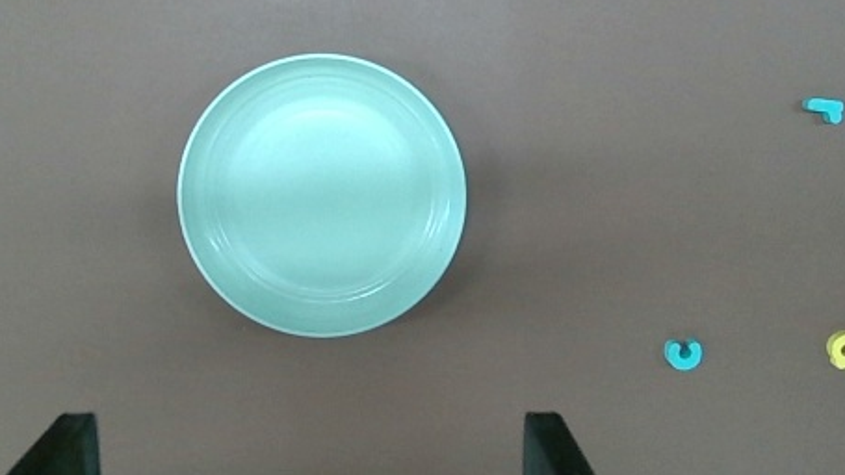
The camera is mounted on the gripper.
So if I just push forward from here, do I pass within 3 centimetres of the green plate at (322,195)? Yes or no?
yes
How far is it, along the gripper's heading, from the fingertips to the green plate at (322,195), in cm? No need to be exact. Number only.
35
